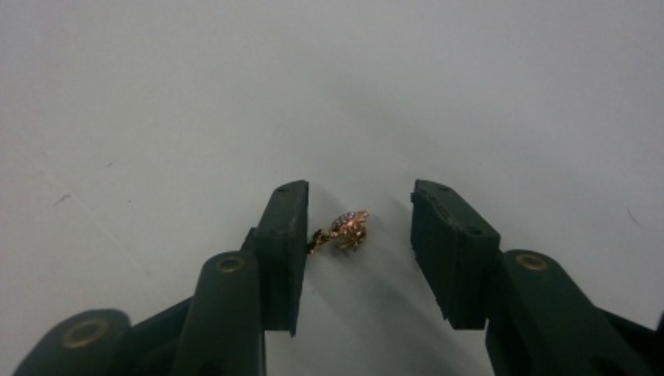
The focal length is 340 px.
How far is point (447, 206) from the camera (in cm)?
7.9
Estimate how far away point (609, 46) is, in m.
0.132
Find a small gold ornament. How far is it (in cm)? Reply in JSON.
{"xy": [345, 231], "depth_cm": 10.5}
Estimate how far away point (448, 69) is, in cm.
13.0
